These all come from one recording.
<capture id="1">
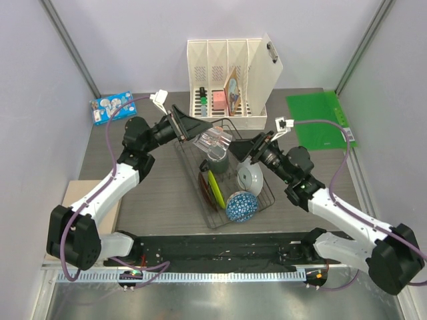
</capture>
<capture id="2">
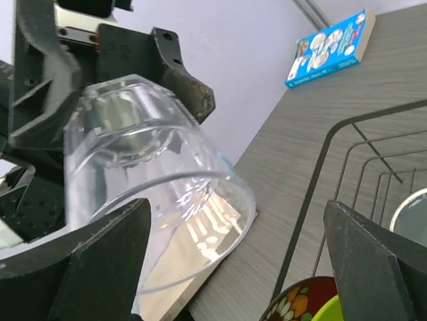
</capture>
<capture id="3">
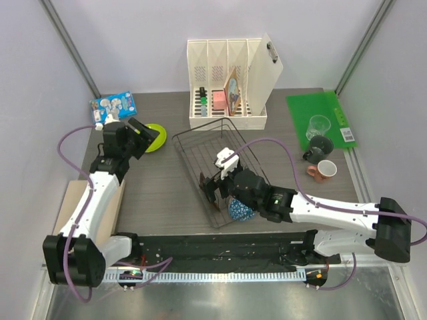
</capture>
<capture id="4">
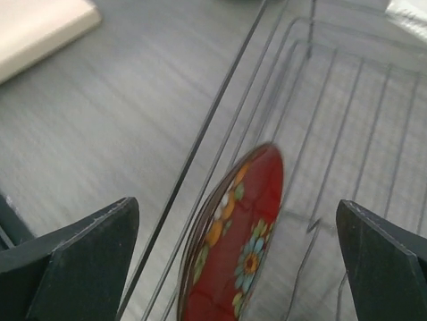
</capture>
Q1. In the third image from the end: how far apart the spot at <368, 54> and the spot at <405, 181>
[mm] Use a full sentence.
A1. Measured in 3D, the distance from the spot at <368, 54> to the spot at <405, 181> is 321 millimeters.

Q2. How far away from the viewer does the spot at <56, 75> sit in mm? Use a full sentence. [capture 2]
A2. The camera sees the spot at <56, 75> at a depth of 186 millimeters.

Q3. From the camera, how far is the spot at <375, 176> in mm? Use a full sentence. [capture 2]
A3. Along the camera's viewing axis, the spot at <375, 176> is 468 millimeters out.

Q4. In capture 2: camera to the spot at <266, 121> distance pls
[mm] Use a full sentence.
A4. Along the camera's viewing axis, the spot at <266, 121> is 822 millimeters out.

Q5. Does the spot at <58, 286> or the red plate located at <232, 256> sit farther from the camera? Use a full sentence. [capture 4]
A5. Depth comparison of the spot at <58, 286> and the red plate located at <232, 256>: the farther is the red plate located at <232, 256>.

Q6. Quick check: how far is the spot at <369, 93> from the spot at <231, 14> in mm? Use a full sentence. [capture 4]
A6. A string stretched from the spot at <369, 93> to the spot at <231, 14> would measure 195 millimeters.

